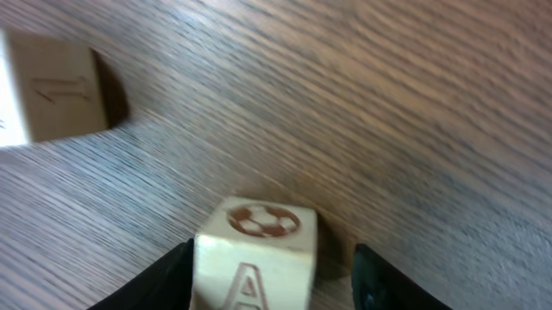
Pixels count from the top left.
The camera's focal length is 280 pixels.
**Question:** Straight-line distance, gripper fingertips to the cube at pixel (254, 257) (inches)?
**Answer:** Approximately 1.1 in.

